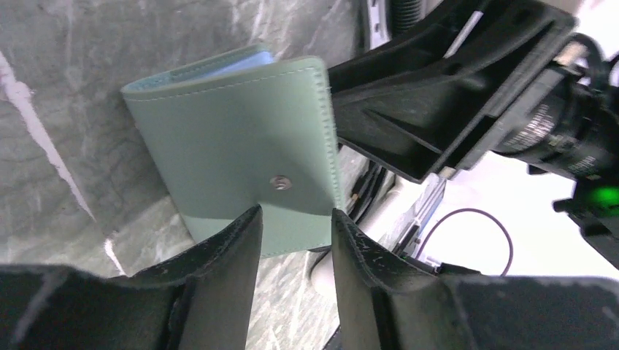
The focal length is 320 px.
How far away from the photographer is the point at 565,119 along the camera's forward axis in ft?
0.567

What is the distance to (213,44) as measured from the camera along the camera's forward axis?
147 mm

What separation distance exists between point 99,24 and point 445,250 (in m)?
0.897

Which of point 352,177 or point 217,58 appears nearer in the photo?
point 217,58

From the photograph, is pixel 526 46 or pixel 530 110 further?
pixel 530 110

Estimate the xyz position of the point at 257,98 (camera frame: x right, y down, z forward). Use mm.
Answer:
(-18, -28, 112)

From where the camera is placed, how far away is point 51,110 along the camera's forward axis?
0.106m

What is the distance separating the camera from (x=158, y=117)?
11.9cm

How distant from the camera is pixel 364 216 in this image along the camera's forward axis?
346mm

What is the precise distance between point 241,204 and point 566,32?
158mm

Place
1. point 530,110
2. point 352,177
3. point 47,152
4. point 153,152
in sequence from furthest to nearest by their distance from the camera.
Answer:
point 352,177
point 530,110
point 153,152
point 47,152

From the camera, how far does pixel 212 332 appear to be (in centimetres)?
7.2

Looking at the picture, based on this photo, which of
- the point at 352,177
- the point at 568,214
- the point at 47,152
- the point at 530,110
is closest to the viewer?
the point at 47,152

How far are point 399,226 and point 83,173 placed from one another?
19.47 inches

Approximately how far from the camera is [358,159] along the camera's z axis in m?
0.315

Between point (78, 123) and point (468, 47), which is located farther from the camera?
point (468, 47)

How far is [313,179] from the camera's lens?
0.448ft

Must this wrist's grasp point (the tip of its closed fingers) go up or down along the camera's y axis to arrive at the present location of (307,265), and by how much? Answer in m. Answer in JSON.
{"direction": "down", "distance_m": 0.066}

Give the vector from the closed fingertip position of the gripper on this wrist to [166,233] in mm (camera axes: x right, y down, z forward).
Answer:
(-66, 11, 9)

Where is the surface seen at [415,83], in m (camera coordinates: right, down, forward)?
(0.053, -0.046, 0.155)

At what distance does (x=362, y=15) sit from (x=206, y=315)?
241 millimetres

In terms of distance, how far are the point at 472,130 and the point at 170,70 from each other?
0.154 m

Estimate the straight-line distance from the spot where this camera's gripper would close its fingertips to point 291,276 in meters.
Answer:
0.148

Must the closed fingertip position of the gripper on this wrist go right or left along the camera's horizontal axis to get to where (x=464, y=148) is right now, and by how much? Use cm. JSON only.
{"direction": "right", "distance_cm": 9.2}

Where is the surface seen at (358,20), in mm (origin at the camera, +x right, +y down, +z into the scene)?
(38, -119, 240)

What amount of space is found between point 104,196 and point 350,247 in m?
0.103

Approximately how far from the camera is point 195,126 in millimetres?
120
